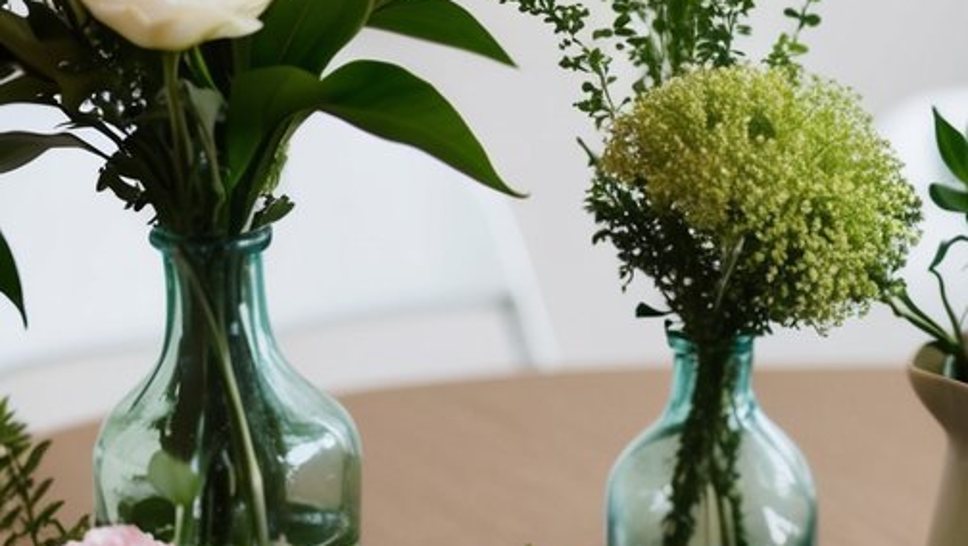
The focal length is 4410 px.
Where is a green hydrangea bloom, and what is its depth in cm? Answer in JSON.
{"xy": [755, 198], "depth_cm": 155.6}
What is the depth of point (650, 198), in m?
1.582
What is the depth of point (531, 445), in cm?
201.7
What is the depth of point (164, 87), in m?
1.497
